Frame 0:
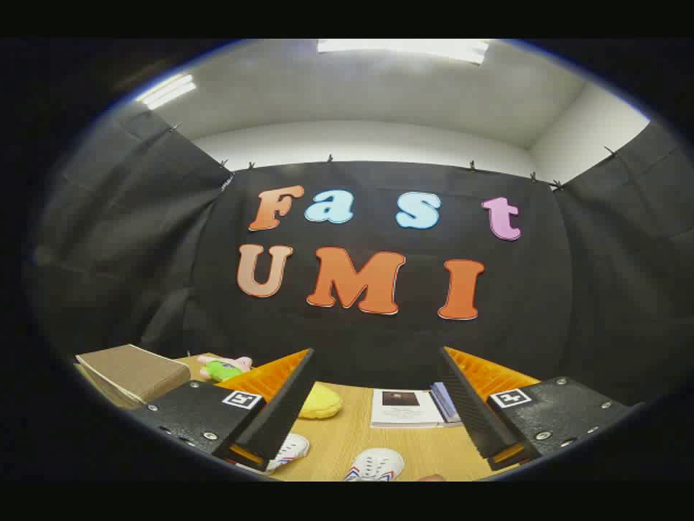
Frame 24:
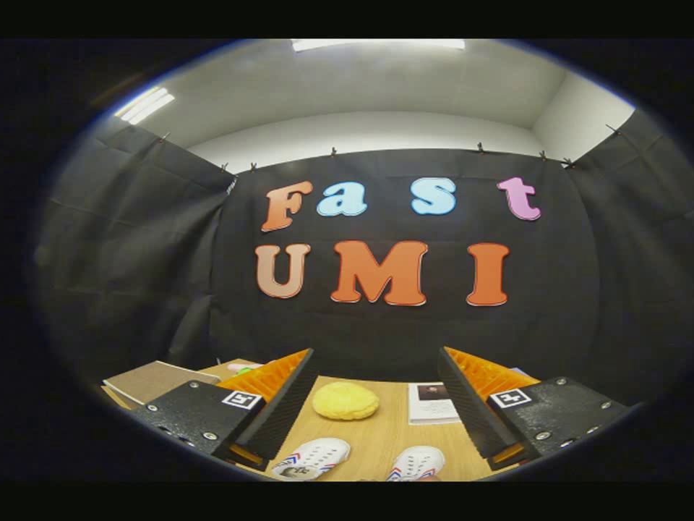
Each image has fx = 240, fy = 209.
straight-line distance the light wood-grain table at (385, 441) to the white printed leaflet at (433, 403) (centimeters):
17.5
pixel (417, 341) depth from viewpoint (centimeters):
69.9
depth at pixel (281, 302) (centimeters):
86.6
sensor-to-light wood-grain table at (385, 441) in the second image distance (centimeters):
34.3
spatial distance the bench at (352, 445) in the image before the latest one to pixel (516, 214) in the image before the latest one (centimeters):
101.6
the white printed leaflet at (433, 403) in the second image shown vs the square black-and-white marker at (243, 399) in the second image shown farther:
white printed leaflet
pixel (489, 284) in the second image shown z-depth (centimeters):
65.9
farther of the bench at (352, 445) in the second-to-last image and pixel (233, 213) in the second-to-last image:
pixel (233, 213) in the second-to-last image
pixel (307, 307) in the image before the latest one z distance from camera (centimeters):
81.3
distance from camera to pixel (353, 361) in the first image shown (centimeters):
73.4
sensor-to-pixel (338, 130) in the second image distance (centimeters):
167.1
